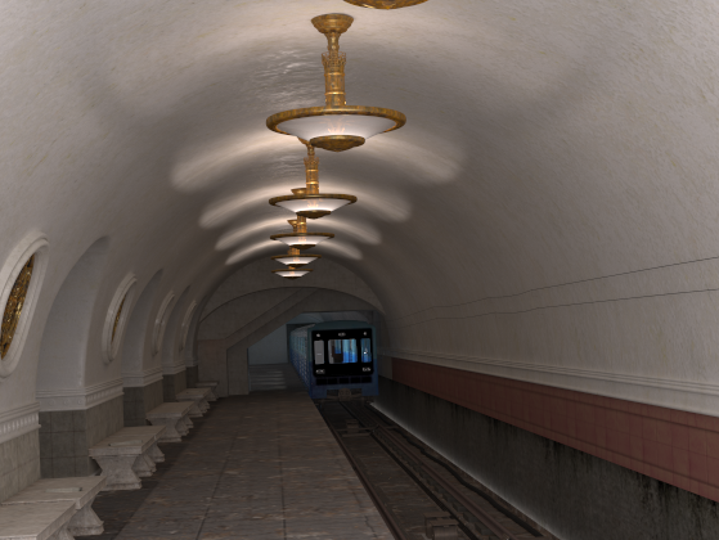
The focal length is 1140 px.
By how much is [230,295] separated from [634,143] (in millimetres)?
24511

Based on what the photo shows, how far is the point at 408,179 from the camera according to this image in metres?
15.0

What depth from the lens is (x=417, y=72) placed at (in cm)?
974

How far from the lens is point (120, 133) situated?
933 cm

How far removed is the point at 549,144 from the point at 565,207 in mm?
1223

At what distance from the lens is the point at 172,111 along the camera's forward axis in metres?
9.80

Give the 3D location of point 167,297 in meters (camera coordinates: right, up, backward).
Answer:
(-3.43, -0.51, -20.84)

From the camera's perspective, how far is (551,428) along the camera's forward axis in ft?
46.1

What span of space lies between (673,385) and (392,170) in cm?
617

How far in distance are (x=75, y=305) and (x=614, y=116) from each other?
24.3 ft

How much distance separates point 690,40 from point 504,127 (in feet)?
12.9

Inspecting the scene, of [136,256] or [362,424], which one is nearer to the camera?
[136,256]

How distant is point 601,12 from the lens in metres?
6.86

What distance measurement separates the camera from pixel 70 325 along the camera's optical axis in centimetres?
1345

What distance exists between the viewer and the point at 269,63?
31.0 ft

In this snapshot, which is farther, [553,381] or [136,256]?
[136,256]

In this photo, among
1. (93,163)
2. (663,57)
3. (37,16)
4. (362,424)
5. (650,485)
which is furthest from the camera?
(362,424)

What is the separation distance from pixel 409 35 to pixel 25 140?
2.93 m

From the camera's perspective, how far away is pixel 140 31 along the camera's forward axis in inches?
288

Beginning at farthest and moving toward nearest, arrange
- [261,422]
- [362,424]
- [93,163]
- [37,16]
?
1. [362,424]
2. [261,422]
3. [93,163]
4. [37,16]

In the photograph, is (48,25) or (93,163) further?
(93,163)

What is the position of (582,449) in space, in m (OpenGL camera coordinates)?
(2.50, -2.02, -12.63)

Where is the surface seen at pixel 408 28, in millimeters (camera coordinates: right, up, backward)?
(366, 1777, -8512)
